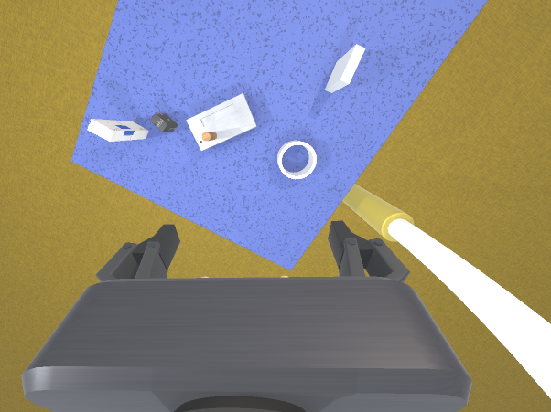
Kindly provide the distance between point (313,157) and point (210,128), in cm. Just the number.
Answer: 25
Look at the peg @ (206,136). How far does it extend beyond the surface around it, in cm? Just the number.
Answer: 7
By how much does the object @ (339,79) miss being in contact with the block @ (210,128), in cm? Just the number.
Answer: 18
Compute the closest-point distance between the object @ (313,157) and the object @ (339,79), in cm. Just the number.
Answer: 13
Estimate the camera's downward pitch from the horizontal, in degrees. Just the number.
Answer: 69
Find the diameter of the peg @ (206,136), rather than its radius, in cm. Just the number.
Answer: 2
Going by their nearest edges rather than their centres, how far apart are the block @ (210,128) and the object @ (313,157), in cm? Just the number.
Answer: 8
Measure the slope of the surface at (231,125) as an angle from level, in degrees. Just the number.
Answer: 0
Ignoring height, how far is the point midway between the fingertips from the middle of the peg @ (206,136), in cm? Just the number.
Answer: 12
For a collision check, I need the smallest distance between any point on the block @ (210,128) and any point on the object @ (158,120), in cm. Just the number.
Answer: 4
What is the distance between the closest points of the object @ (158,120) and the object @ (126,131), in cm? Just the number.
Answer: 4
